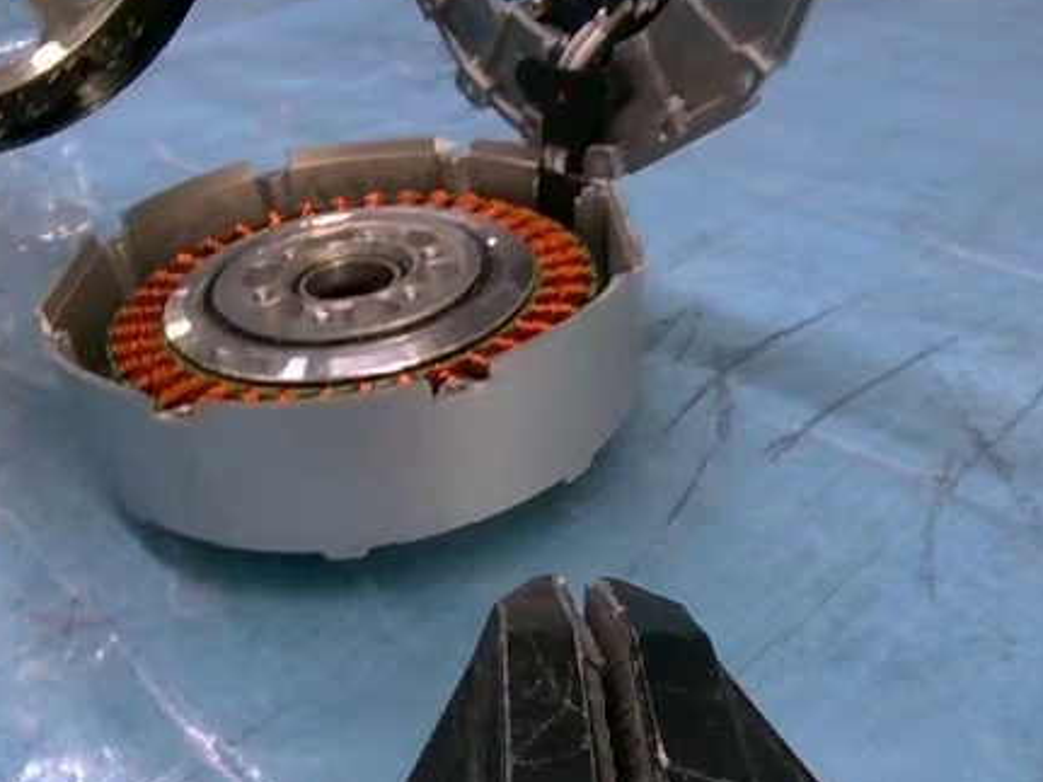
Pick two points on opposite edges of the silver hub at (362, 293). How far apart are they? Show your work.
True span ~ 5.9 cm
Opposite edges: (166, 312), (535, 278)
Span in the image = sqrt((535 - 166)**2 + (312 - 278)**2) = 371 px
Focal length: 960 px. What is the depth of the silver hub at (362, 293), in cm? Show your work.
Distance = focal length * true span / span in the image = 960 * 5.9 / 371 = 15.3 cm
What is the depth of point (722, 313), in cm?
18.8
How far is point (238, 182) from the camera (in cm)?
17.9
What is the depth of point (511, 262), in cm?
15.3
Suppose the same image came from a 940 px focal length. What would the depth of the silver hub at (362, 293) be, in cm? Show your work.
Distance = focal length * true span / span in the image = 940 * 5.9 / 371 = 14.9 cm
